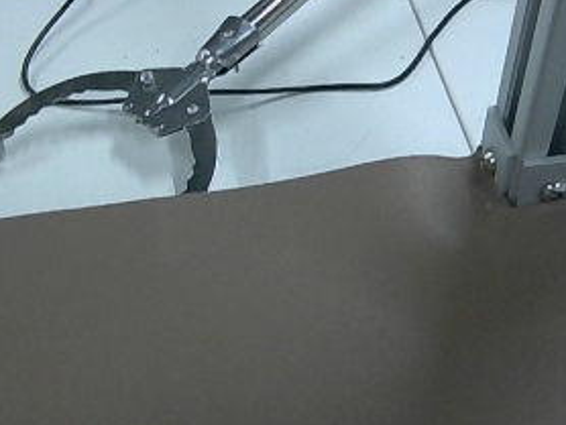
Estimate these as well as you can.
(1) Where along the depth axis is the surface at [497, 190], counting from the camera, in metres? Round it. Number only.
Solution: 0.35
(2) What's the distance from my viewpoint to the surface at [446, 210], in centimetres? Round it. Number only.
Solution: 35
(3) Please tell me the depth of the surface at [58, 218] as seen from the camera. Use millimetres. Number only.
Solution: 352
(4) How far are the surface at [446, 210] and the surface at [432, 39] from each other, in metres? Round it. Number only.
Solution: 0.26
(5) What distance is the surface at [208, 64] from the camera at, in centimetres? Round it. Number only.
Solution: 52
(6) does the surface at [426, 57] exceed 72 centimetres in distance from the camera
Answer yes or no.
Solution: no
